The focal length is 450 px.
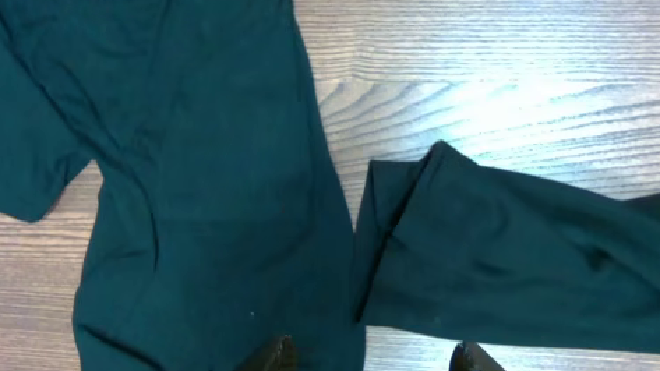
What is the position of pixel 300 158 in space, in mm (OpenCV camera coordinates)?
(-24, -23, 389)

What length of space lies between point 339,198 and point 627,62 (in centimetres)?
26.6

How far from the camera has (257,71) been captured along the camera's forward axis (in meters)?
0.394

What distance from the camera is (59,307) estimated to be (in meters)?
0.443

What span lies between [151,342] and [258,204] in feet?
0.538

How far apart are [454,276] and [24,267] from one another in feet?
1.296

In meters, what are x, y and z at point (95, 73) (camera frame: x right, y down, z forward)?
(-0.205, -0.099, 0.422)

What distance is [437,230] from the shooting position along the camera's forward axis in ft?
1.209

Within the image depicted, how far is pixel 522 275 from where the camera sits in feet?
1.176

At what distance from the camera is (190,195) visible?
0.402m

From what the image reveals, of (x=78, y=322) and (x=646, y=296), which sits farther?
(x=78, y=322)

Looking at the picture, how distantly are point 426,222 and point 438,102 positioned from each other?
0.103m

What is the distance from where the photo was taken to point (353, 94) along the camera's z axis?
0.393 metres

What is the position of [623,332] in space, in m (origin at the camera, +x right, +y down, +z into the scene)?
(0.241, 0.121, 0.346)

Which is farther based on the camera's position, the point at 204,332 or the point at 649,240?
the point at 204,332

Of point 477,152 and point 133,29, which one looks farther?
point 133,29

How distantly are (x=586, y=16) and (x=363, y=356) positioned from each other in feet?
1.134

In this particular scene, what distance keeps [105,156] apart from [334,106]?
0.206 meters

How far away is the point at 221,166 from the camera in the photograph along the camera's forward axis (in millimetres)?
397

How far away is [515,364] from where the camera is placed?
1.229ft

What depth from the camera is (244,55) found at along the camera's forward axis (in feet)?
1.297
